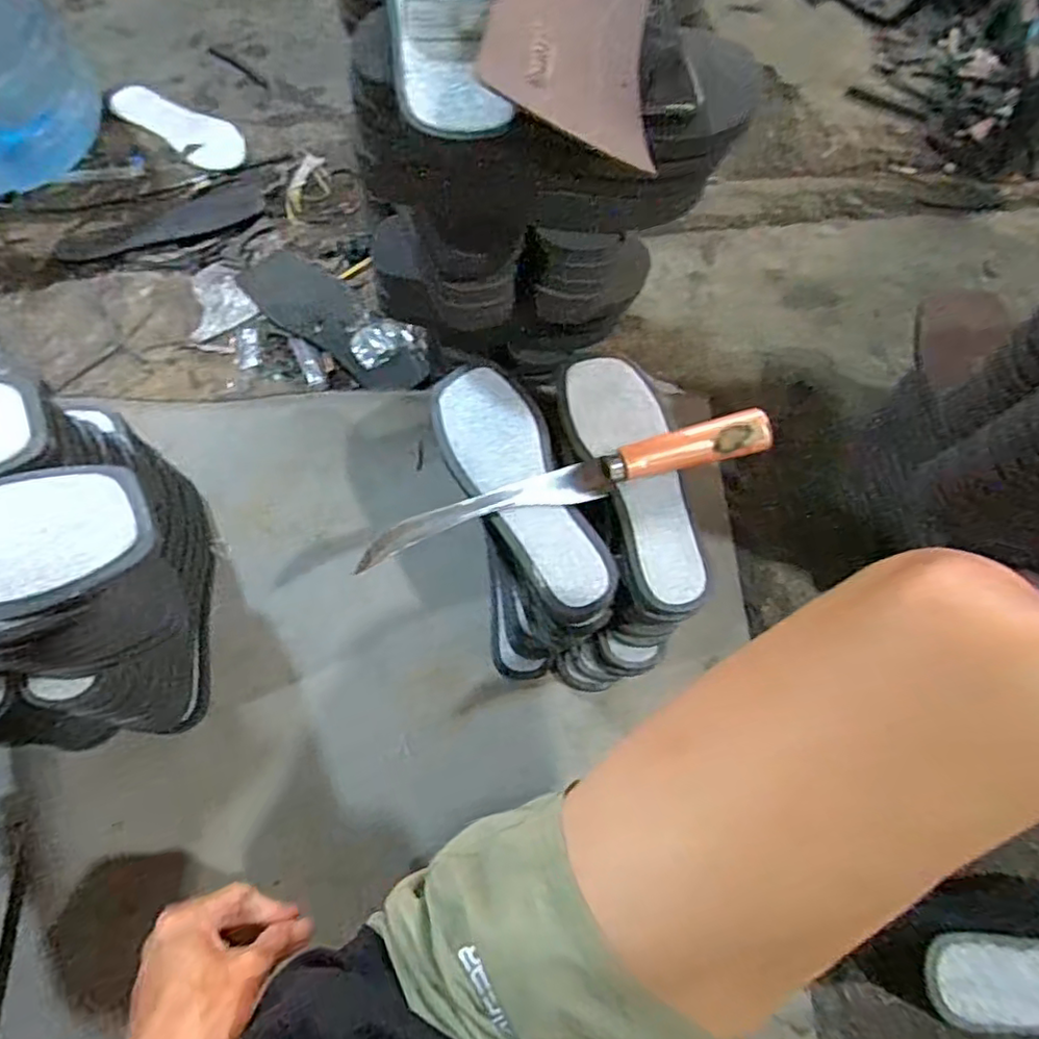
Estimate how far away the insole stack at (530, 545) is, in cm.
61.3
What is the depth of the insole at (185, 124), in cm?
93.6
